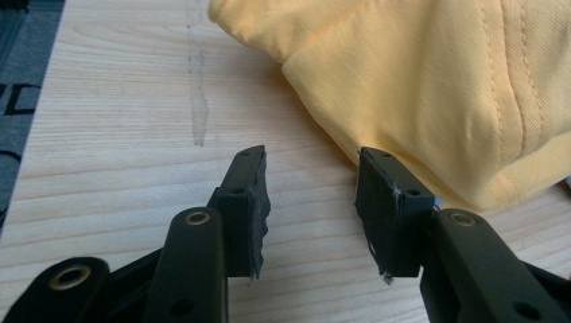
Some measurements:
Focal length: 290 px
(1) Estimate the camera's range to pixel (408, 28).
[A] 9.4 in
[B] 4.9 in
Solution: B
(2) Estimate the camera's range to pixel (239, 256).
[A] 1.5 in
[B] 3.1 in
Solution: B
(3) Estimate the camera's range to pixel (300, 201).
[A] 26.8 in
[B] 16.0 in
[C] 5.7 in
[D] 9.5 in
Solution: C
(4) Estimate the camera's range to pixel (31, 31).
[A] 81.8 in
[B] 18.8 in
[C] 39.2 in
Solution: C
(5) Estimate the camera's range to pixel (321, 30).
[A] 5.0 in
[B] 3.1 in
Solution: A
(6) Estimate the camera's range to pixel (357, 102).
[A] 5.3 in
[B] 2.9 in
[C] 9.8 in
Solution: A
